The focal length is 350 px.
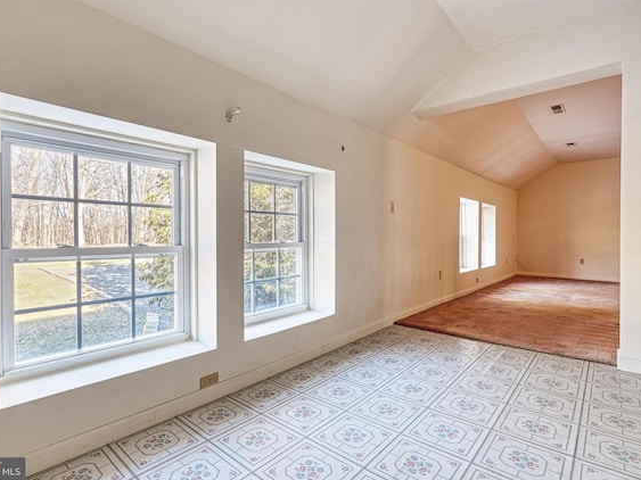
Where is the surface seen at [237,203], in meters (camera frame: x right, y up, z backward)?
(-0.59, 0.26, -2.44)

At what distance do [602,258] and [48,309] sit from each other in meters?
10.2

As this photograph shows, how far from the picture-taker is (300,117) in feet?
9.46

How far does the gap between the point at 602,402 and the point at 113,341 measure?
3.16 m

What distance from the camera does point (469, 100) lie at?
3.52m

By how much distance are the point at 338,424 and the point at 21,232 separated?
6.59 feet

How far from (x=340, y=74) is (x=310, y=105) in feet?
1.14

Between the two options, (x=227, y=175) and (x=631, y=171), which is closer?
(x=227, y=175)

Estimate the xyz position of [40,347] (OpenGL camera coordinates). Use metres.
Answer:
(-1.51, -0.58, -1.82)

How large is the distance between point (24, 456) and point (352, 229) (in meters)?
2.80

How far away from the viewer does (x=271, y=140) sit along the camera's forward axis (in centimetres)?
265

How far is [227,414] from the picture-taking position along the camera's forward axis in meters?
2.12

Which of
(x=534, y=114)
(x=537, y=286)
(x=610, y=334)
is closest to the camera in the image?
(x=610, y=334)

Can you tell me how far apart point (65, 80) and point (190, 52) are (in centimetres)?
75

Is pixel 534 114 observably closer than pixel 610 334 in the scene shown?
No

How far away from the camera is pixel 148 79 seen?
193 centimetres

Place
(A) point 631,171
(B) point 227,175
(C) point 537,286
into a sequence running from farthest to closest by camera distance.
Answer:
(C) point 537,286 → (A) point 631,171 → (B) point 227,175

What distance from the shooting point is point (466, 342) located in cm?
353

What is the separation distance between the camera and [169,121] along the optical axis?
203cm

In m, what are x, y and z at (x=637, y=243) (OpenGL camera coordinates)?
(2.51, -0.03, -2.84)

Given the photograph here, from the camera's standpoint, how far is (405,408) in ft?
7.25

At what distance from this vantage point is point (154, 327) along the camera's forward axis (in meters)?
2.30
